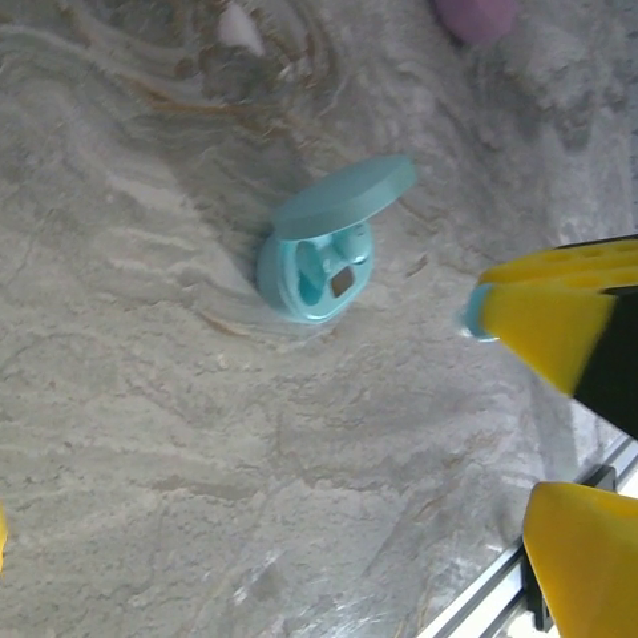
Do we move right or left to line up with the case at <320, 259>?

right

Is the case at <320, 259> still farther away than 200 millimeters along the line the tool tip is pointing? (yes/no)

no

